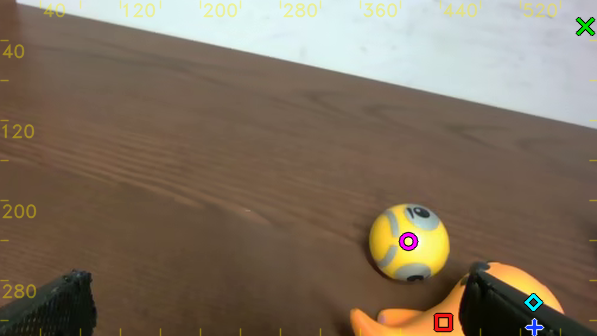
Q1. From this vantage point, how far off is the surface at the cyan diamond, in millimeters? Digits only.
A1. 81

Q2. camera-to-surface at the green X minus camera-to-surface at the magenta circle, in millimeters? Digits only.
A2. 254

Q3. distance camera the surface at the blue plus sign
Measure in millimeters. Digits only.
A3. 72

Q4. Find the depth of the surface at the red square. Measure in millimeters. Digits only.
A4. 222

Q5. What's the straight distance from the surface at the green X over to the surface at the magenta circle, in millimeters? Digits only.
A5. 465

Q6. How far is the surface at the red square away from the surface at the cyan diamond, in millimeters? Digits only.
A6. 157

